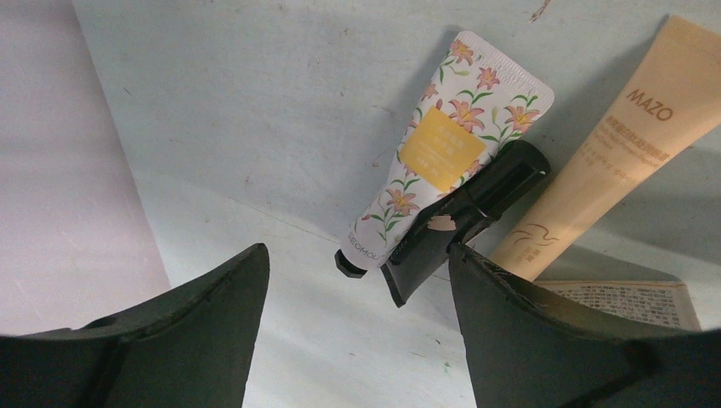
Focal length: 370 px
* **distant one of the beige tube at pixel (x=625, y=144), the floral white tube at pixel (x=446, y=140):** floral white tube
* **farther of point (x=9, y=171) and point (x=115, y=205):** point (x=115, y=205)
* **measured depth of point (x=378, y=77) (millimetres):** 143
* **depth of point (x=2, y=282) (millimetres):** 223
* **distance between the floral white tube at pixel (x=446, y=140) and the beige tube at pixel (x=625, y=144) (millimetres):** 53
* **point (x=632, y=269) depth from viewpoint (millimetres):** 136
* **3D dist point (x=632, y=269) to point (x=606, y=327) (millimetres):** 94
